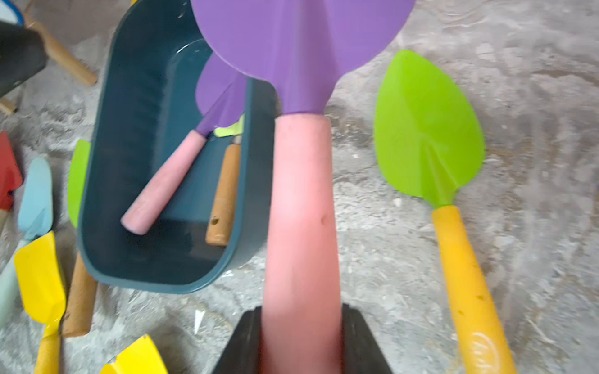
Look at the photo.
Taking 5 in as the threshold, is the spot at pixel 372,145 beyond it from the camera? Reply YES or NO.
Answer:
YES
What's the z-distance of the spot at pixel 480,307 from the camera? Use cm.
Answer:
around 17.6 cm
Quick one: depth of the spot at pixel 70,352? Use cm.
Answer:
around 34.2 cm
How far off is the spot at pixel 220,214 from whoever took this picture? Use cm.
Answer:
around 24.6 cm
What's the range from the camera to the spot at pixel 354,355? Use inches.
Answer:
around 2.6 in
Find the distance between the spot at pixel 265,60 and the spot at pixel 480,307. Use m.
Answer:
around 0.172 m
